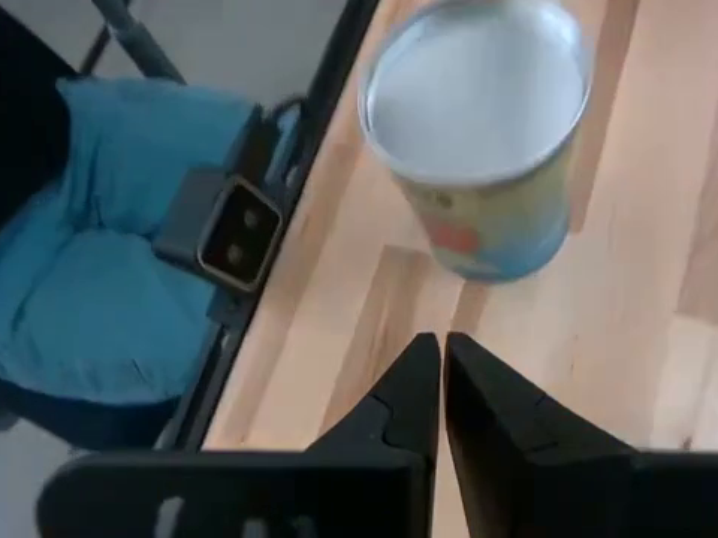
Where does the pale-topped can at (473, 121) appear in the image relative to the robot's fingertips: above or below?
Above
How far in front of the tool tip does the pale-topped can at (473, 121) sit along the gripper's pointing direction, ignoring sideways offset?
Around 4.7 cm
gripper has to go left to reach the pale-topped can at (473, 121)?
No
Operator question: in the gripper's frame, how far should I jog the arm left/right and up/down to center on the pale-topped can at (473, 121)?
1.1 cm to the right; 4.7 cm up
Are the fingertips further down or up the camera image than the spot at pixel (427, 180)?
Down
